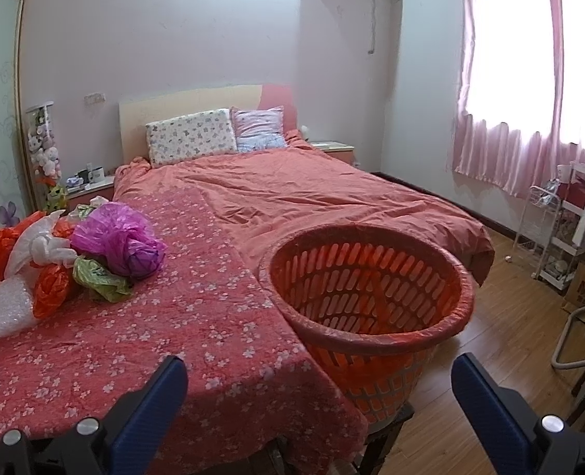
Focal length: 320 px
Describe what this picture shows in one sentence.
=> A gripper's view of a bedroom shows an empty slatted basket beside a table with a red patterned cover and a pile of plastic bags, with a bed behind them.
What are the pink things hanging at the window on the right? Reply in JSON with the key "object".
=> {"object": "curtains"}
Camera-to-pixel 545,56 range?
=> 1.45 metres
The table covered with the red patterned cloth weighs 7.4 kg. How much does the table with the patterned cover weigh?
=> The table weighs 7.4 kg.
Please estimate how far the bed at pixel 324,202 lies from the orange slatted basket at pixel 370,290.
=> 0.87 metres
Quick one: depth of the orange slatted basket at pixel 370,290?
=> 0.54 metres
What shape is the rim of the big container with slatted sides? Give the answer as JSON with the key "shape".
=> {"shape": "round"}
Which is at less depth: pixel 307,470 or the bed at pixel 324,202?
=> Pixel 307,470
